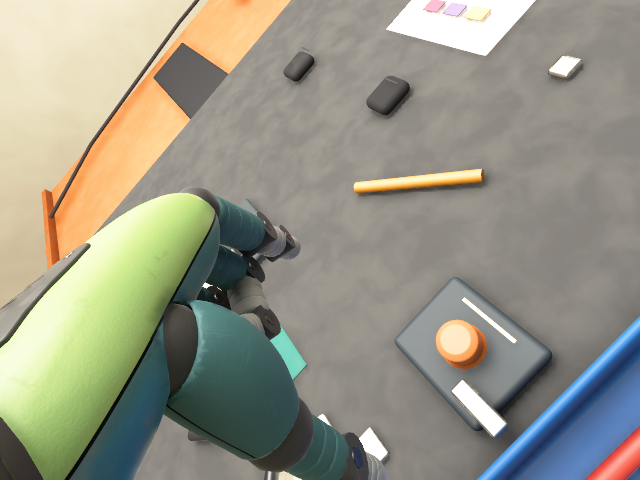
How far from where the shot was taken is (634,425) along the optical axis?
0.30m

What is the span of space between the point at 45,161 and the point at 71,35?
714mm

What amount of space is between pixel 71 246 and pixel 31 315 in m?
1.23

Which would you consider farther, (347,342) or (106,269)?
(347,342)

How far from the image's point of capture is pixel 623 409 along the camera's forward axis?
0.31m

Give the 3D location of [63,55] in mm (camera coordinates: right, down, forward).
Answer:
(-1340, -964, 2103)

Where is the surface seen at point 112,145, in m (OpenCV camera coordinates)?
(-0.667, -0.304, 1.294)

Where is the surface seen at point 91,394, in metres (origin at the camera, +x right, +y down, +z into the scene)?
(-0.040, 0.027, 0.070)

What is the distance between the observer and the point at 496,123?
498mm

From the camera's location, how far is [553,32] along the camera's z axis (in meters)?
0.51

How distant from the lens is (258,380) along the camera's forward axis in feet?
0.33

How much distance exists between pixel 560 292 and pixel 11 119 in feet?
8.69

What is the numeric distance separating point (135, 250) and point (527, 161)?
46.2cm

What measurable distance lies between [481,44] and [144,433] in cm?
63.3

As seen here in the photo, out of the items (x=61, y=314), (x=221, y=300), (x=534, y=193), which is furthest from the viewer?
(x=534, y=193)

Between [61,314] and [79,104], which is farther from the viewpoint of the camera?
[79,104]

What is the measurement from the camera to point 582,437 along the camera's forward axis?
0.32 metres

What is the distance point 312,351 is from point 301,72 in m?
0.54

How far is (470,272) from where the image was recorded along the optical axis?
43.6 cm

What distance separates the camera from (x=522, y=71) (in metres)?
0.51

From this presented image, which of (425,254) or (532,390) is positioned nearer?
(532,390)

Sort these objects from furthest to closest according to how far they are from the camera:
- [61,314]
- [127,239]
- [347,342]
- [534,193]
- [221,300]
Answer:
[347,342]
[534,193]
[221,300]
[127,239]
[61,314]

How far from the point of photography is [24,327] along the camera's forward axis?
7.7cm
